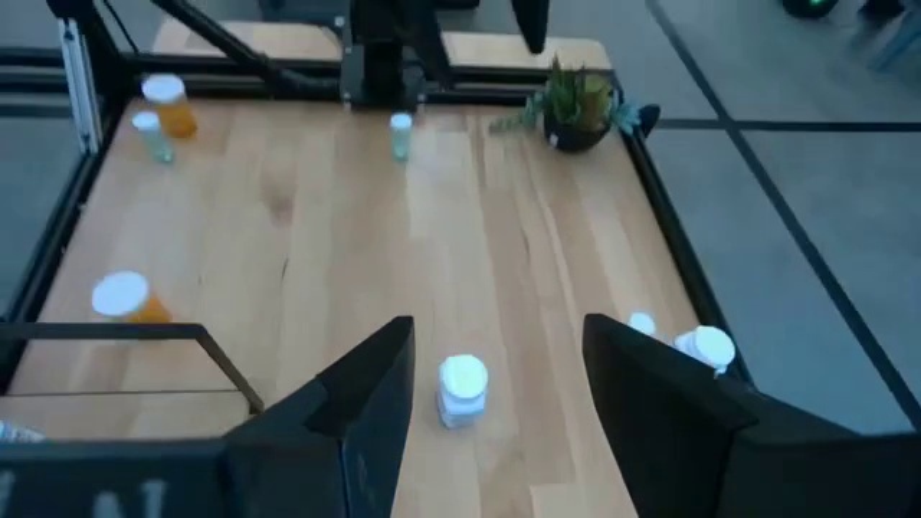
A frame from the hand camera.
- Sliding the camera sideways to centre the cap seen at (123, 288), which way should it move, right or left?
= left
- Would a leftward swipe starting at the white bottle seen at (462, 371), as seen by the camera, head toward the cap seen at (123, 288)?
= yes
